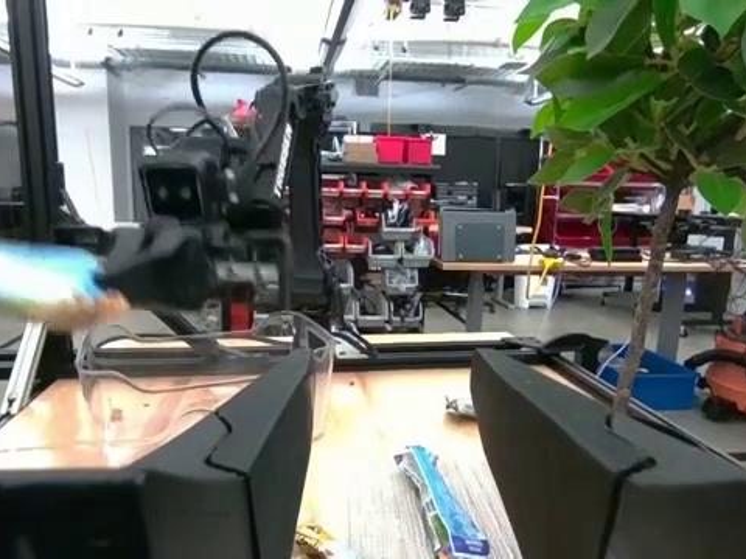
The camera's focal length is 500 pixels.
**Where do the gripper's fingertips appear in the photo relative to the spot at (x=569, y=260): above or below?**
Below.

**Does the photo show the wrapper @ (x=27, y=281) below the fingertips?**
No.

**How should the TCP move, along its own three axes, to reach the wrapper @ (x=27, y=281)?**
Left: 182 mm; down: 38 mm; forward: 153 mm.

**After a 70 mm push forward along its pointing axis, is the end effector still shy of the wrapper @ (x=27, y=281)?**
Yes.

